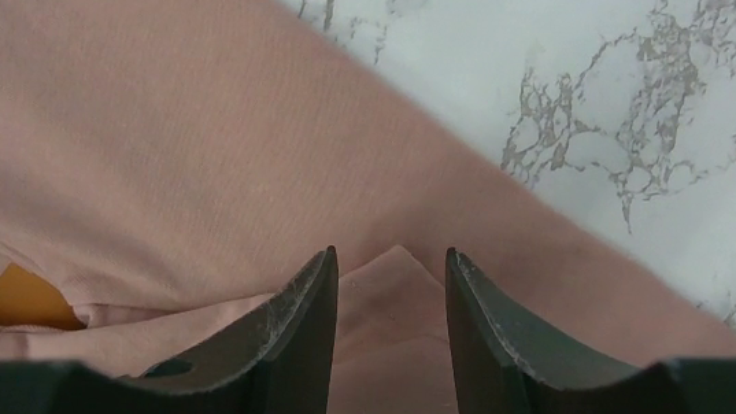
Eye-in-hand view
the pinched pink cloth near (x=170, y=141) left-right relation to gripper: left
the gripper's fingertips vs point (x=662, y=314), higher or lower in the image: higher
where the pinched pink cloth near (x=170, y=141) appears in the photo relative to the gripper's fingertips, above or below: above
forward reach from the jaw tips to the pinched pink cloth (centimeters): 3.9
